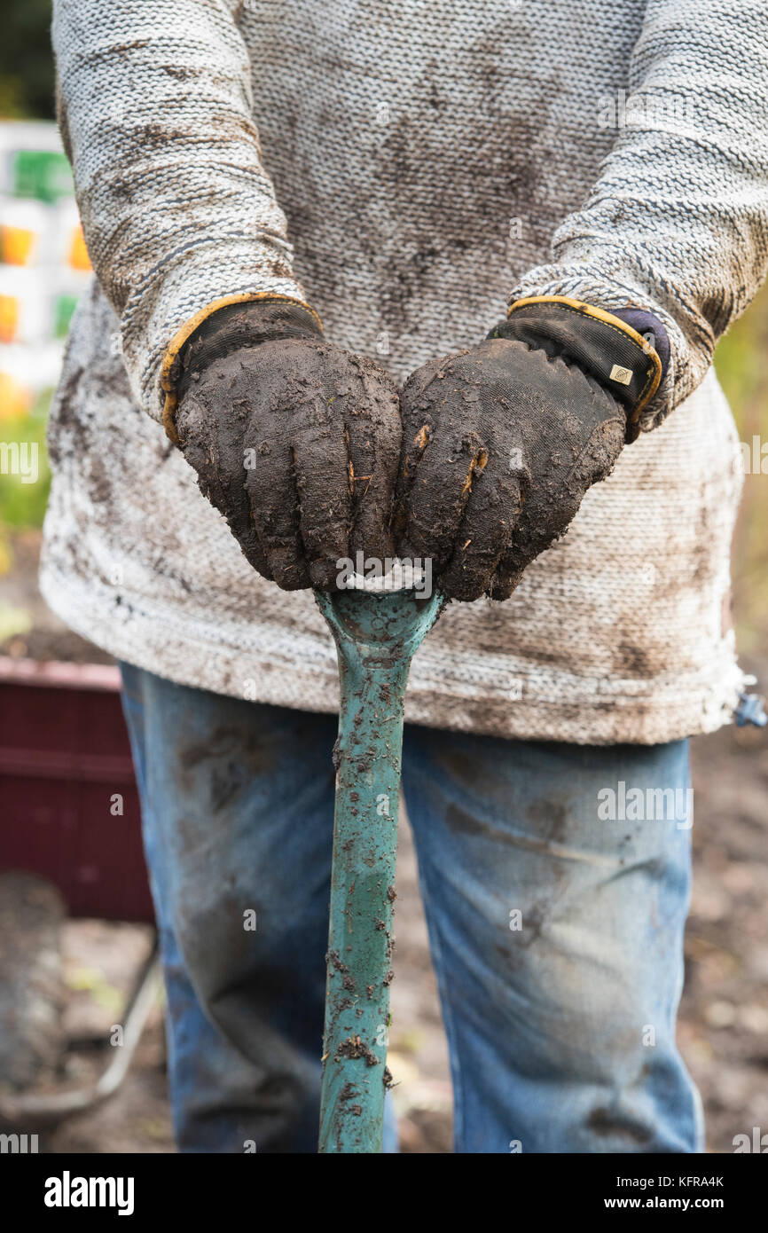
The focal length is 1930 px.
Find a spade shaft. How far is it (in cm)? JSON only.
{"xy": [365, 852], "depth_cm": 103.9}
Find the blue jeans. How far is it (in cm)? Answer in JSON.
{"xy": [487, 901], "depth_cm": 124.6}
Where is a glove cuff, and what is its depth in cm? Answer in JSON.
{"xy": [593, 347], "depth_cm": 102.1}
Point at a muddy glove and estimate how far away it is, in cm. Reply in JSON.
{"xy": [518, 436], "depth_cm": 98.9}
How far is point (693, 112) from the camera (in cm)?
107.8
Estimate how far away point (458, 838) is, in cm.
126.4
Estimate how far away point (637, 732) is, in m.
1.23
